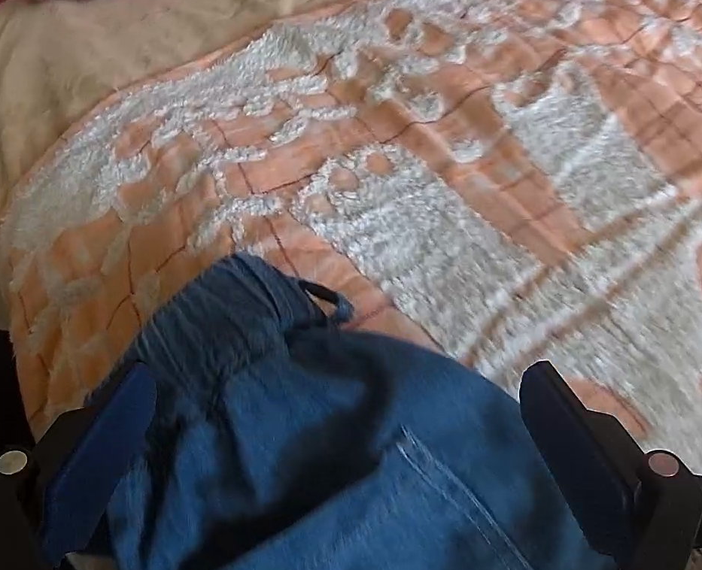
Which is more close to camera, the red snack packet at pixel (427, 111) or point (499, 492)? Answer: Not in this picture
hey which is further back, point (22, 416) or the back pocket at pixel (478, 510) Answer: point (22, 416)
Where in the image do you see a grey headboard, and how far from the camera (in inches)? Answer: No grey headboard in this image
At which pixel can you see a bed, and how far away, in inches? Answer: (567, 165), 8.3 in
